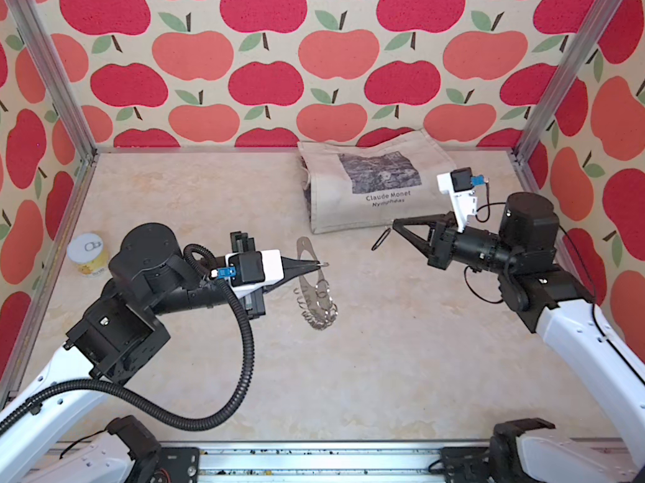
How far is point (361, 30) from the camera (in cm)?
103.1
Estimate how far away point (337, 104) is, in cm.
118.0
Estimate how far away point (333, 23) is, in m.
1.016
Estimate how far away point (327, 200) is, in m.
1.048
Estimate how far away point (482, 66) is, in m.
1.085
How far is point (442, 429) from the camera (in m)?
0.799
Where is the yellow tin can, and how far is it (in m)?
(88, 251), 0.972 m
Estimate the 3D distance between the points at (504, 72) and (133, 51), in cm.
88.1
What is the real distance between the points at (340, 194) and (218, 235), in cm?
30.0
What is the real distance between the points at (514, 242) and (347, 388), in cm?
41.8
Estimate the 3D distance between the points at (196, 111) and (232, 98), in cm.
10.6
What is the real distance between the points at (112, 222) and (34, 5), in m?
0.503
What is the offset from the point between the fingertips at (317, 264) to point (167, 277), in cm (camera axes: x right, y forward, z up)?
-16.2, -8.5, 0.0
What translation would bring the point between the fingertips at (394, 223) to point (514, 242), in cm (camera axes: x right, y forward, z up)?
13.2, -12.7, -1.7
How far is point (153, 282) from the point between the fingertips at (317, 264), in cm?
19.6
